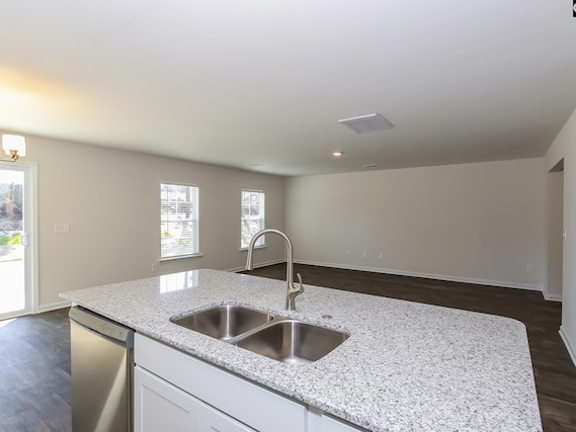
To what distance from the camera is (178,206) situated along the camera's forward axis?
582cm

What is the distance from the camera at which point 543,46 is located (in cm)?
182

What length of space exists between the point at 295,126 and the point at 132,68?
1.83m

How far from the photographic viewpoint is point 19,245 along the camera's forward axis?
3890mm

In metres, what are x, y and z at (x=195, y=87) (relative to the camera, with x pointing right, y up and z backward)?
(-0.73, 1.01, -2.41)

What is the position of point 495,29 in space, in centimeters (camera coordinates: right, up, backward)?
(111, 99, -166)

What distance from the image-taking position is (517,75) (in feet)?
7.26

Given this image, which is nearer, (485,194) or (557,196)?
(557,196)

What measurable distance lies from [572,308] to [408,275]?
3.69 metres

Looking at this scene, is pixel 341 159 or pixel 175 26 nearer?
pixel 175 26

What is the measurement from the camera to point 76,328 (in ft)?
5.56

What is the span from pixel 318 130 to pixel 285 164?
2.54 metres

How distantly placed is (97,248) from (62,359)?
217cm

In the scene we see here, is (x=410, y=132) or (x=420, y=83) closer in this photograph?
(x=420, y=83)

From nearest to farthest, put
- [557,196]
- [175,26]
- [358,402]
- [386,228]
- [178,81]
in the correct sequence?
[358,402]
[175,26]
[178,81]
[557,196]
[386,228]

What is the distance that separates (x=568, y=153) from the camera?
328 cm

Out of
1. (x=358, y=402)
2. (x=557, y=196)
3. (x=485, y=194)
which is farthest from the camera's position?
(x=485, y=194)

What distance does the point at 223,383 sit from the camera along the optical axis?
43.0 inches

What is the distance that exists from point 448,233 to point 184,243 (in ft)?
17.2

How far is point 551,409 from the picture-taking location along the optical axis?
7.21 feet

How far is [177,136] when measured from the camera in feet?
12.9

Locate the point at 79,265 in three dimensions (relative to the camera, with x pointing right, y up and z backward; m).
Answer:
(-3.03, -0.72, -4.40)

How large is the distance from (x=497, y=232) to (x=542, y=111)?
339 centimetres
